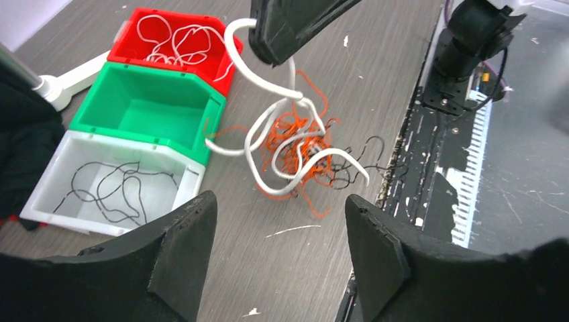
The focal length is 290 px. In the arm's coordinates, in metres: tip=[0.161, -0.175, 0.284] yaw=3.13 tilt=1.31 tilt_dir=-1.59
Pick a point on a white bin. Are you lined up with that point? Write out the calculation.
White bin: at (133, 179)
Spot straight below the gripper: (280, 261)
Error right in the picture ≈ -0.222 m
Error up in the picture ≈ 0.116 m
Picture right, in the arm's axes = (cos(yaw), sin(yaw)) = (cos(3.13), sin(3.13)) = (-1.000, 0.012)
Picture up, in the arm's axes = (-sin(yaw), cos(yaw)) = (-0.012, -1.000)
Move = error right × picture right + error up × picture up = -0.222 × (-1.000, 0.012) + 0.116 × (-0.012, -1.000) = (0.221, -0.119) m
New position = tip + move = (0.161, -0.175) + (0.221, -0.119) = (0.382, -0.294) m
Distance to move = √(0.221² + (-0.119)²) = 0.251 m
Lined up (within 0.02 m)? 0.251 ≥ 0.02, so no
